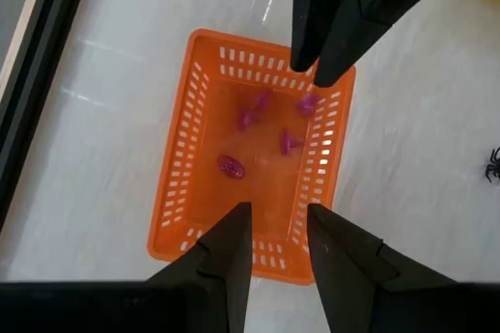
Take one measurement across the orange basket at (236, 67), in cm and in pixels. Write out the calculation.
Actual size ≈ 11.2 cm
Opposite edges: (167, 141), (336, 174)
Size in the image = √((336 - 167)² + (174 - 141)²) = 172 px
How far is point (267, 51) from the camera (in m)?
0.210
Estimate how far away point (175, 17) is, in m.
0.262
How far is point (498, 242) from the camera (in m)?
0.269
